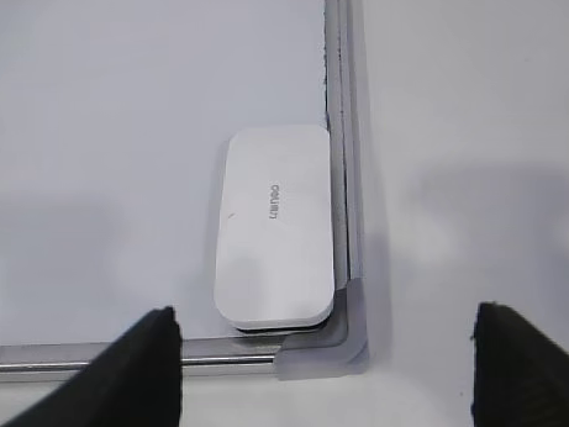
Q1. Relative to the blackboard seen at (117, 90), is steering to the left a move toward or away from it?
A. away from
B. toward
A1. B.

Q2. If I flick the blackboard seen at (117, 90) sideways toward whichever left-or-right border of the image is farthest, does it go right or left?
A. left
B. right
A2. B.

